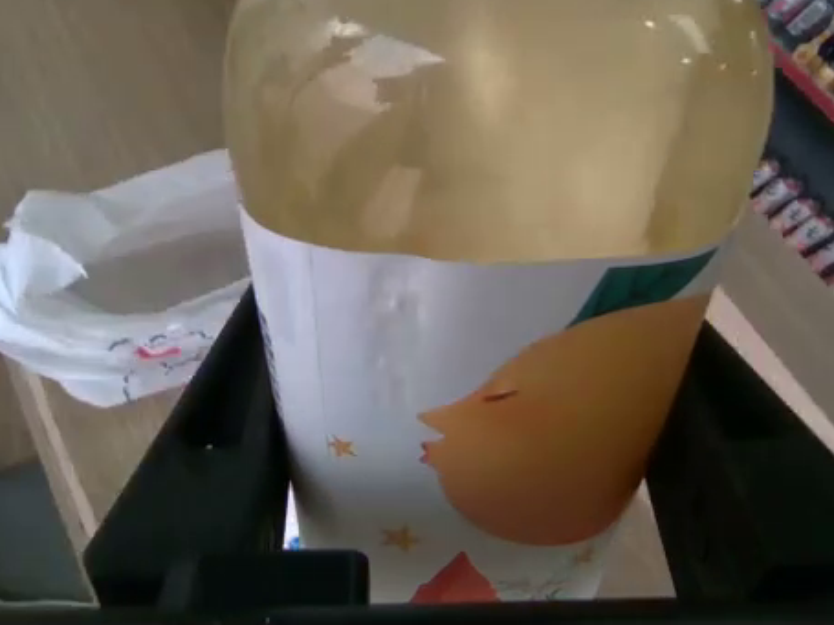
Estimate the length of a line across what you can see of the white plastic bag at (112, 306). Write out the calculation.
Physical size ≈ 13.6 cm
Endpoints: (88, 194), (132, 398)
Apparent size = sqrt((132 - 88)^2 + (398 - 194)^2) = 209 px
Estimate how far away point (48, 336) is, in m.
0.347
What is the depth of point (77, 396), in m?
0.379
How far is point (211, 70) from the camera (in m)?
0.618
